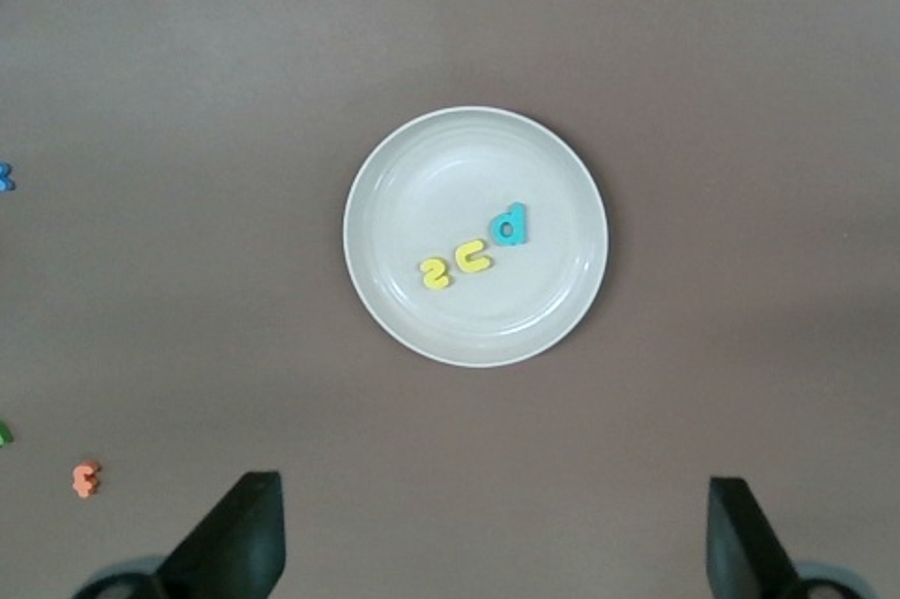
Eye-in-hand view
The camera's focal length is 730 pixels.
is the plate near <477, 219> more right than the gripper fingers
no

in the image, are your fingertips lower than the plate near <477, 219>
Yes.

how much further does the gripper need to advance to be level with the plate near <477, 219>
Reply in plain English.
Looking down the gripper's axis, the fingertips are behind the plate near <477, 219> by 39.8 centimetres.

